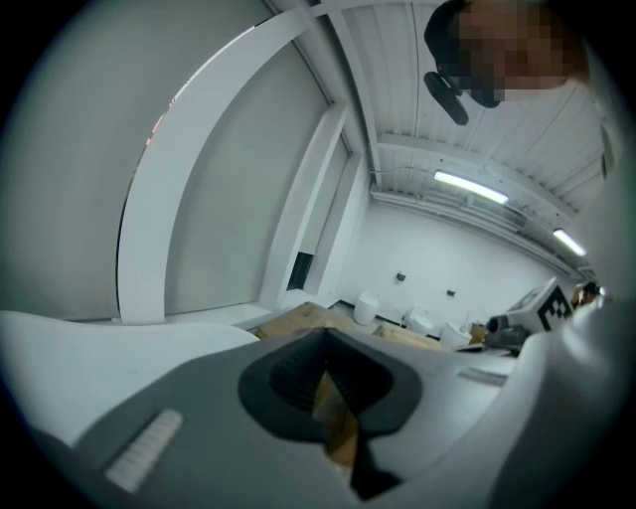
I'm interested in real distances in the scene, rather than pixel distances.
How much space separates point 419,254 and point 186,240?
378.9 cm

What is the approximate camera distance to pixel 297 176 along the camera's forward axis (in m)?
1.273

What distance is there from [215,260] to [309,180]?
0.999m

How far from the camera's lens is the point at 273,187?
109.5cm

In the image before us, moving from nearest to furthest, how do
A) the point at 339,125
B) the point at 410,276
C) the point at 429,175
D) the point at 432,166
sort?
the point at 339,125 < the point at 432,166 < the point at 429,175 < the point at 410,276

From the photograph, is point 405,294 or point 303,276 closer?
point 303,276

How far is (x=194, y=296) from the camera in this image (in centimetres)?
75.8

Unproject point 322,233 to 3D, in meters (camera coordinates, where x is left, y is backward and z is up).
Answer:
(-0.015, -2.168, 0.321)

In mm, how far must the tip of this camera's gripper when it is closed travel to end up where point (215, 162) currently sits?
976

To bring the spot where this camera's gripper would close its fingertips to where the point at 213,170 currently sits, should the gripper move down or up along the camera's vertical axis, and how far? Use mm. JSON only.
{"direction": "up", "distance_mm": 521}

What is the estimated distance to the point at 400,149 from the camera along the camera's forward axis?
5.706ft

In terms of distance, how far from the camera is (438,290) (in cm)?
280.3

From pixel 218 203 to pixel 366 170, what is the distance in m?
2.540

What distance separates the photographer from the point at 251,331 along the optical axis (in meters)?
1.044

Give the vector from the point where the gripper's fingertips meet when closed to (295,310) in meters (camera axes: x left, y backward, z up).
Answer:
(0.222, -1.070, -0.409)

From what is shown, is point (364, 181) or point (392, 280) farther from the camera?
point (392, 280)

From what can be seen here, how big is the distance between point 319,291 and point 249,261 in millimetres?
1287

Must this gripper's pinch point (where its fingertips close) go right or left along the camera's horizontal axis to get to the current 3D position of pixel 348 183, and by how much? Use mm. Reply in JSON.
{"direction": "right", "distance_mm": 394}

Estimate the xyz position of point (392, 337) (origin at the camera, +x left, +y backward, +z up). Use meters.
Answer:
(-0.508, -0.935, -0.597)

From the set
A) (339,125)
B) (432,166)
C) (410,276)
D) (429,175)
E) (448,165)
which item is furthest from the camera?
(410,276)

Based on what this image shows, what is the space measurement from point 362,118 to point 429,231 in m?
2.713

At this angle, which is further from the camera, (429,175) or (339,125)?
(429,175)

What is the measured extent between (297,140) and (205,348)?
5.413 feet

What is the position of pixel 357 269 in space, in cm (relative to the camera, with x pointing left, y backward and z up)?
(-84.9, -346.5, -35.7)

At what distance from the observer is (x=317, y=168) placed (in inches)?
48.49

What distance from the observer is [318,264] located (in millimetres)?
2163

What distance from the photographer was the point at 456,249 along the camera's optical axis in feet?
8.898
